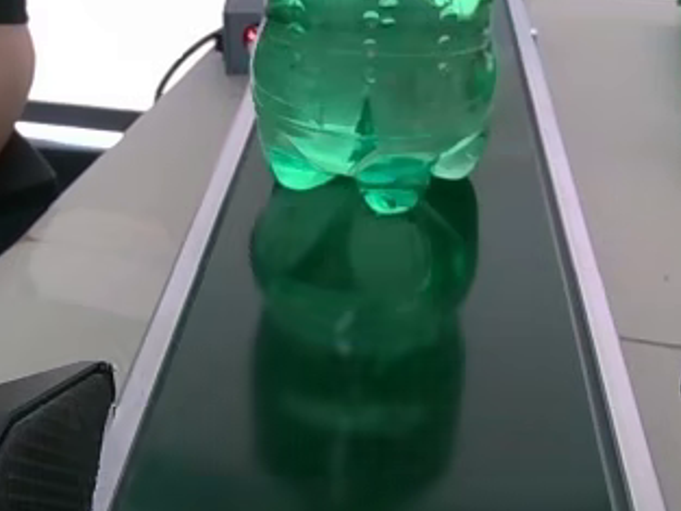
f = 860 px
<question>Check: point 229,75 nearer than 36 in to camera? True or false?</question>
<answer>True.</answer>
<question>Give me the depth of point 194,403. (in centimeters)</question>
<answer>About 15.7 cm.</answer>
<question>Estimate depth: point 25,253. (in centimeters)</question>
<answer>About 32.2 cm.</answer>
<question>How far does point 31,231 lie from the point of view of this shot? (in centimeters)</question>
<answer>About 33.3 cm.</answer>
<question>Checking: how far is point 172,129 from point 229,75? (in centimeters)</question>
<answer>About 7.2 cm.</answer>
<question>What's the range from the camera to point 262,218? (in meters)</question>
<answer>About 0.218 m.</answer>
